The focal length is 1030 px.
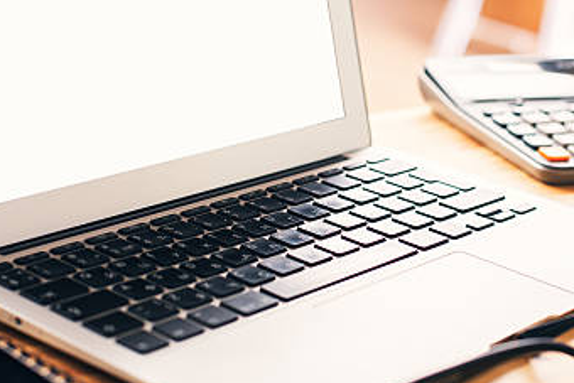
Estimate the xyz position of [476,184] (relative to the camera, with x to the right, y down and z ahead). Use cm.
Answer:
(14, 0, 76)

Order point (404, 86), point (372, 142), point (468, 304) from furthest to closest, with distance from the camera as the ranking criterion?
1. point (404, 86)
2. point (372, 142)
3. point (468, 304)

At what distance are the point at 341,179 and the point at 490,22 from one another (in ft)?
10.8

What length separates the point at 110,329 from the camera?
1.78 feet

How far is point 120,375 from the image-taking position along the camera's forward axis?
1.70 feet

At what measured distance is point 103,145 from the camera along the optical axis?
0.68 m

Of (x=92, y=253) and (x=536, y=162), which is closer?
(x=92, y=253)

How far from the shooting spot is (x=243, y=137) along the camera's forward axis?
75 centimetres

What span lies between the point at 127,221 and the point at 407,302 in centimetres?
20

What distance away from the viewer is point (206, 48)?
2.44ft

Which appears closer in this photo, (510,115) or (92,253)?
(92,253)

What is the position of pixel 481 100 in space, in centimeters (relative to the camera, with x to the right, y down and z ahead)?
(18, -9, 96)

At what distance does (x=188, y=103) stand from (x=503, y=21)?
10.6ft

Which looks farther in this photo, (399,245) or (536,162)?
(536,162)

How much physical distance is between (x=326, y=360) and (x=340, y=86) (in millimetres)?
334

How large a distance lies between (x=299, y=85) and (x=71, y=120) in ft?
0.65

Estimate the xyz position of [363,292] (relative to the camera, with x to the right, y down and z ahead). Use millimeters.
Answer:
(44, 58, 598)

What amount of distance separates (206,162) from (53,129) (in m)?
0.12

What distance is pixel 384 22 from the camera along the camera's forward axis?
428cm

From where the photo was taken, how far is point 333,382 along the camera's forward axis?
20.1 inches

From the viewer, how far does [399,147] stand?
91 centimetres

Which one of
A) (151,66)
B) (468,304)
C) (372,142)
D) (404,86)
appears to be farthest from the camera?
(404,86)

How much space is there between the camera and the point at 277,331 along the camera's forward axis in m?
0.55
